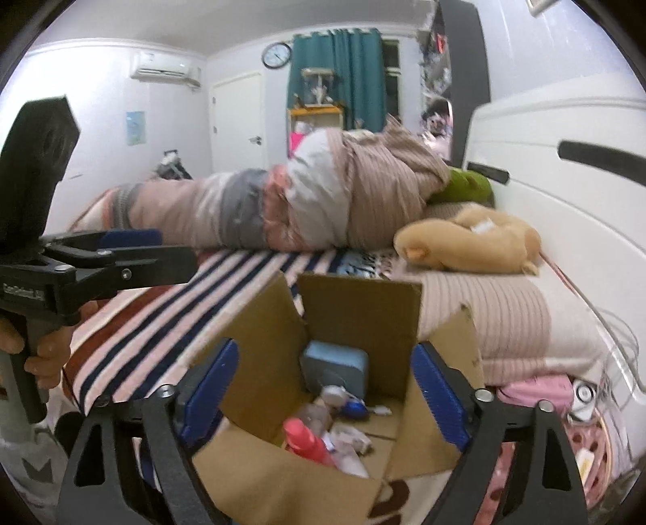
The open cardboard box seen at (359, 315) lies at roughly twenty-five centimetres from the camera.
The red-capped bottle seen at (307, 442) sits sixteen centimetres from the camera.
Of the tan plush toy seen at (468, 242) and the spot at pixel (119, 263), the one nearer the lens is the spot at pixel (119, 263).
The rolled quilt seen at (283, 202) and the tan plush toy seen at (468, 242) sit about forty-nine centimetres from each other.
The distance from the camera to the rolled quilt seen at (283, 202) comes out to sixty-eight centimetres.
